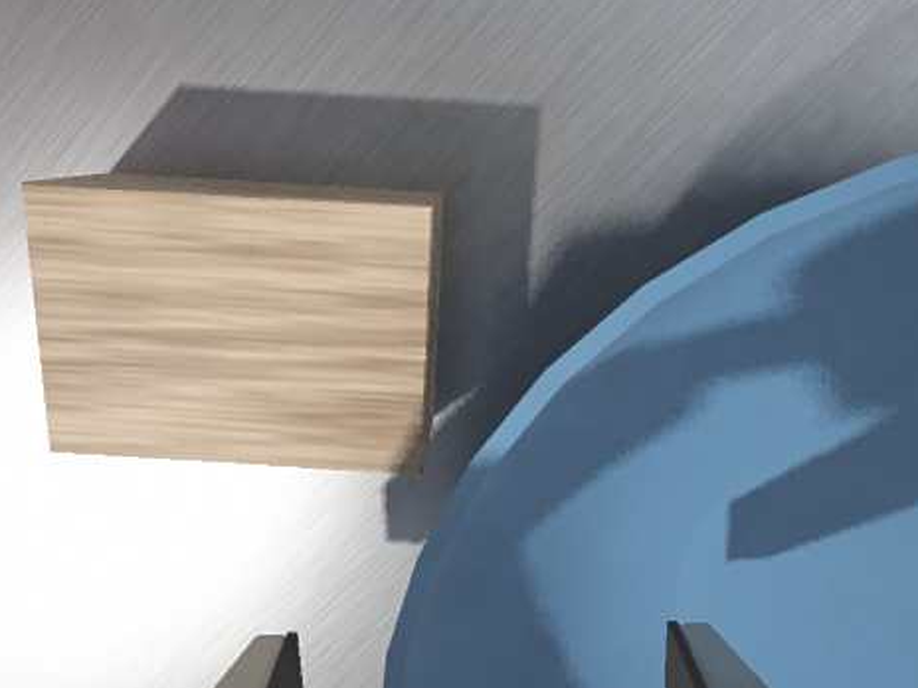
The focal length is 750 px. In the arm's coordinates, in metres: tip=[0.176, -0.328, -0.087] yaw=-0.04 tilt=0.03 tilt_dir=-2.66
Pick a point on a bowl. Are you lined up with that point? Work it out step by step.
Bowl: at (796, 513)
Where the gripper would land: (483, 641)
Error right in the picture ~ 0.064 m
Error up in the picture ~ 0.015 m
Picture right, in the arm's axes = (cos(yaw), sin(yaw)) = (cos(-0.04), sin(-0.04)) = (0.999, -0.040)
Picture up, in the arm's axes = (-sin(yaw), cos(yaw)) = (0.040, 0.999)
Move = error right * picture right + error up * picture up = 0.064 * (0.999, -0.040) + 0.015 * (0.040, 0.999) = (0.065, 0.012) m
Goal = tip + move = (0.176, -0.328) + (0.065, 0.012) = (0.241, -0.316) m
Length of the move = sqrt(0.065**2 + 0.012**2) = 0.066 m
Lined up (within 0.02 m)? 0.066 >= 0.02, so no
